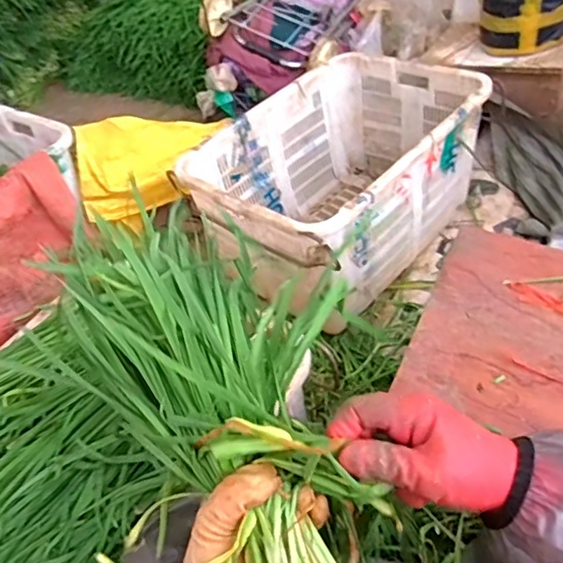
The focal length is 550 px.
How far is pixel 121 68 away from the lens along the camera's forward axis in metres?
2.237

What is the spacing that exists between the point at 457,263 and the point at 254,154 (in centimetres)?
74.7

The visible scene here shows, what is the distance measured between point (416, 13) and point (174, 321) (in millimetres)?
1928

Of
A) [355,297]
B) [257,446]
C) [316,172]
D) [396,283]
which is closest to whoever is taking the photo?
[257,446]

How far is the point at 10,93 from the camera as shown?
2.266 m

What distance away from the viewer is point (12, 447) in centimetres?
69.7

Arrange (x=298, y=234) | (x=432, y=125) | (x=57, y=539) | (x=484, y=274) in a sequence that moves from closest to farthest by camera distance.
(x=57, y=539) < (x=484, y=274) < (x=298, y=234) < (x=432, y=125)

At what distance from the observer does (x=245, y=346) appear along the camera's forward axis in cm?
44.0

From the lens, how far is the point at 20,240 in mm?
1271

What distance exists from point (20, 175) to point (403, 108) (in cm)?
103.3

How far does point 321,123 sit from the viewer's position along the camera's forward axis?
1.647 meters

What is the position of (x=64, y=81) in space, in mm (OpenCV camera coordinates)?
(-949, -875, 2407)

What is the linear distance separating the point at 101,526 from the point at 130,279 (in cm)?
33.9

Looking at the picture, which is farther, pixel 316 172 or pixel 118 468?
pixel 316 172

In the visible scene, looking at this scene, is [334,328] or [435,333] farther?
[334,328]

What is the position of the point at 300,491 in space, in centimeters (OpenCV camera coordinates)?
(1.3, 14.1, 37.2)

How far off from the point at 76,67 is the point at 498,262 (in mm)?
2140

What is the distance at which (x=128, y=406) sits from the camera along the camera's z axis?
17.62 inches

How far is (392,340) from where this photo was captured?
49.02 inches

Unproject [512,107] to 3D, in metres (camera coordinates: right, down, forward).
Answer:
(0.660, -0.499, 1.577)

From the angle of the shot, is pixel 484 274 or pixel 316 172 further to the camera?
pixel 316 172

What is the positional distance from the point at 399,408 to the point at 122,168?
138.5 cm

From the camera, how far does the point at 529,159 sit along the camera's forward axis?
155.7 centimetres
